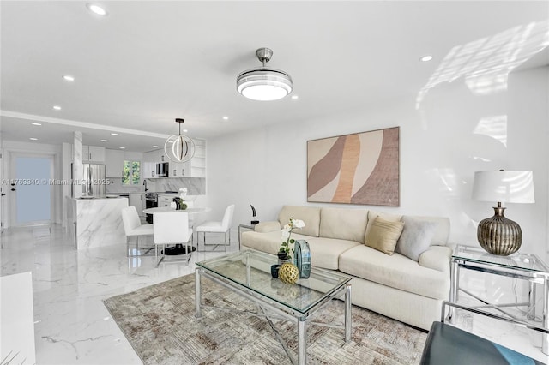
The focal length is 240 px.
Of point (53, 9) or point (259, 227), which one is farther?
point (259, 227)

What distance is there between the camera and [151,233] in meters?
4.00

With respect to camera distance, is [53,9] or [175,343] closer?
[53,9]

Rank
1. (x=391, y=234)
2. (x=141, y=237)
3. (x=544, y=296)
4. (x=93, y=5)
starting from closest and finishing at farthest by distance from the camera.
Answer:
(x=93, y=5)
(x=544, y=296)
(x=391, y=234)
(x=141, y=237)

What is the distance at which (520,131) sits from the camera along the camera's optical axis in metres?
2.44

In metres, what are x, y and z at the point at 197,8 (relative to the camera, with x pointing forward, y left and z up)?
(1.56, 0.49, 1.12)

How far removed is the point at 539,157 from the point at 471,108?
78cm

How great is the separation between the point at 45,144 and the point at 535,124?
388 inches

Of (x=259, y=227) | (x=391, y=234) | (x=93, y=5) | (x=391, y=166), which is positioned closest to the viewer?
(x=93, y=5)

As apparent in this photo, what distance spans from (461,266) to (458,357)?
117 cm

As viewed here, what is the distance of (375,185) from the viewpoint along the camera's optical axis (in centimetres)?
337

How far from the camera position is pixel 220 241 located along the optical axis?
5203mm

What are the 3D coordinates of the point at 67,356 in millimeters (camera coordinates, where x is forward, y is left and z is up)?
(1730, 1479, -1246)

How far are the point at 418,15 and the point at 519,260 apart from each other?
218 cm

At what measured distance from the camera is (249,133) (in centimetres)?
518

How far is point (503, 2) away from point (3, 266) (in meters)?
6.22

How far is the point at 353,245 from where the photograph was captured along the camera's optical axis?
299cm

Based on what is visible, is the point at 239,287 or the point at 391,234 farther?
the point at 391,234

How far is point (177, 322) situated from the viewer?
218 centimetres

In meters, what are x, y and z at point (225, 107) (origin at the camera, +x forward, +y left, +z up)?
(3.67, 0.75, 1.14)

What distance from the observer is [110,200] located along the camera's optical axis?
5.08 meters

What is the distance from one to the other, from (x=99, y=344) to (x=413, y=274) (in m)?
2.64

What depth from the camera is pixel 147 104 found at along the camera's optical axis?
3.49m
